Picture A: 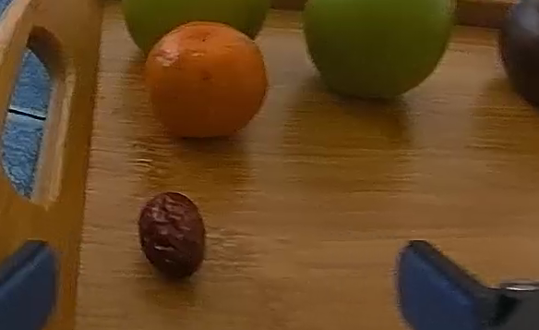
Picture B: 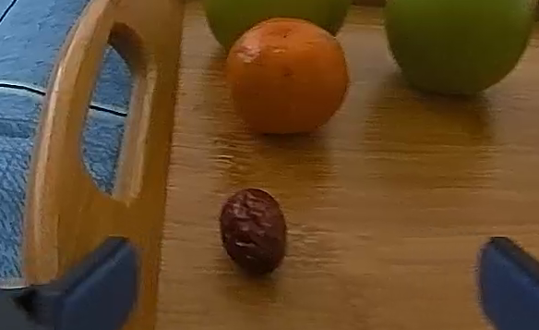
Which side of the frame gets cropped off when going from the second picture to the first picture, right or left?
Left.
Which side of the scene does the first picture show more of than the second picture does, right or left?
Right.
